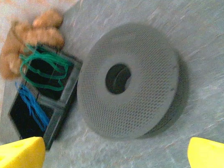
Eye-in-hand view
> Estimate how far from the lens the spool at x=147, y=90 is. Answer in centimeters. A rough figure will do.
23 centimeters
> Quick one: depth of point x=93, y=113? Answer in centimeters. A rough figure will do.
29 centimeters
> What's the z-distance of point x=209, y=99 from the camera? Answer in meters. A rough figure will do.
0.24 meters
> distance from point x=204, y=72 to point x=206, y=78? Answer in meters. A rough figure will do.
0.01 meters
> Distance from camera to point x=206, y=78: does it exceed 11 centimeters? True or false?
true
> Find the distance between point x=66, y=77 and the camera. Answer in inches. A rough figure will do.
19 inches
